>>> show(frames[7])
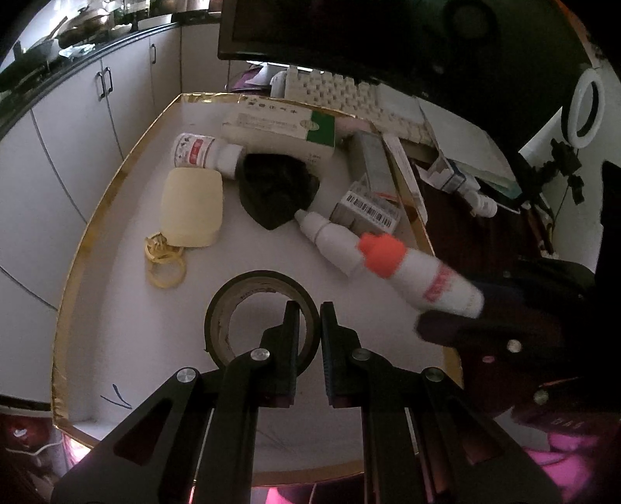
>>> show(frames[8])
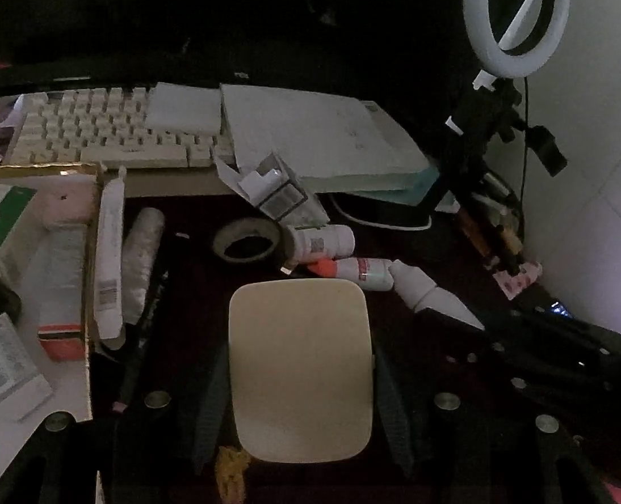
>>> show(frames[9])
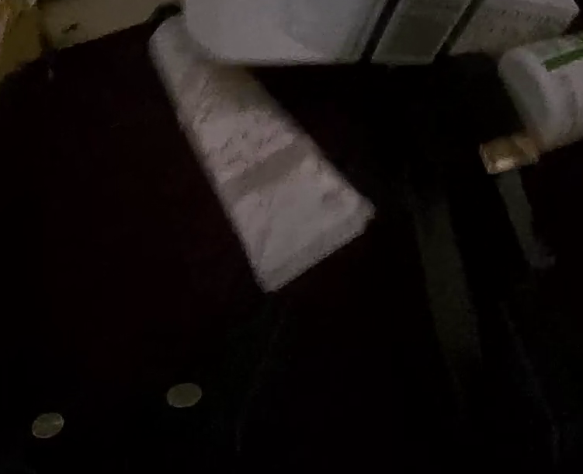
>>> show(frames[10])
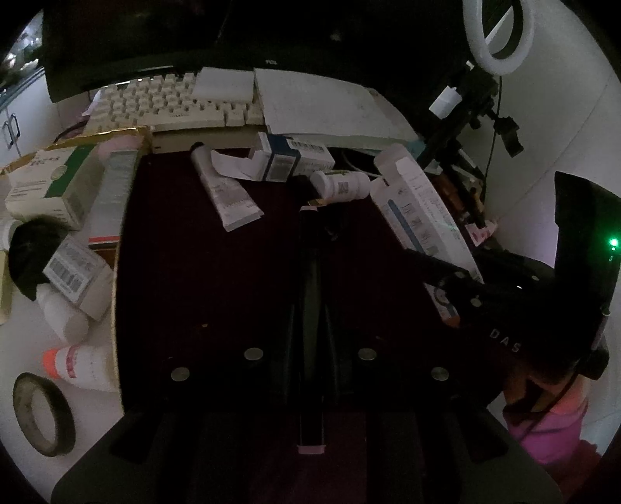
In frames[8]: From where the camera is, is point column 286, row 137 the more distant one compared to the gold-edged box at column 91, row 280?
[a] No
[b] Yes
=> b
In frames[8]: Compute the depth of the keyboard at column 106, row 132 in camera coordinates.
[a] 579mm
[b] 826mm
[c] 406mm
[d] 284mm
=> d
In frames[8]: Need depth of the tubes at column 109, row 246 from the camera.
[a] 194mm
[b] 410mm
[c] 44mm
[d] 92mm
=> a
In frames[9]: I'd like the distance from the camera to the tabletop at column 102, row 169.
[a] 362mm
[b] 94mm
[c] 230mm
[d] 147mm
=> d
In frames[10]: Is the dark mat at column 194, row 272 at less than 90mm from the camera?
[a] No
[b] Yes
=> a
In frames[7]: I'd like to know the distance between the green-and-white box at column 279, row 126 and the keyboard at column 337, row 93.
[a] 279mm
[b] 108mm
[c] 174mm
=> c
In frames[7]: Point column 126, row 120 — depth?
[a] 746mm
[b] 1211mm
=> a
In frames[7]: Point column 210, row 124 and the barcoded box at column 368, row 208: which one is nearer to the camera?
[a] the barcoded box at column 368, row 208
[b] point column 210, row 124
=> a
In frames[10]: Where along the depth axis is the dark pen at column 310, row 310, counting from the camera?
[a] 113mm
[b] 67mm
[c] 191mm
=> a
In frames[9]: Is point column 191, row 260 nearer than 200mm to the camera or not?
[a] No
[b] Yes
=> b
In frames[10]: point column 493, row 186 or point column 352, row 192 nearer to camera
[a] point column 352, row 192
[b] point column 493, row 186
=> a
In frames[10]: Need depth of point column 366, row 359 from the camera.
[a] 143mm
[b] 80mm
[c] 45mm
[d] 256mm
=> b
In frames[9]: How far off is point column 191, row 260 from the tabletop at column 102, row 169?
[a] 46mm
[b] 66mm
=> a
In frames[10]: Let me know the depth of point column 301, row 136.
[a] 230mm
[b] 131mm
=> a
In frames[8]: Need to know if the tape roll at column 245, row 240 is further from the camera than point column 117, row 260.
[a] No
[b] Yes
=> b
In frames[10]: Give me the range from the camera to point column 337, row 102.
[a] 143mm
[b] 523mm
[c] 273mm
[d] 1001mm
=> c
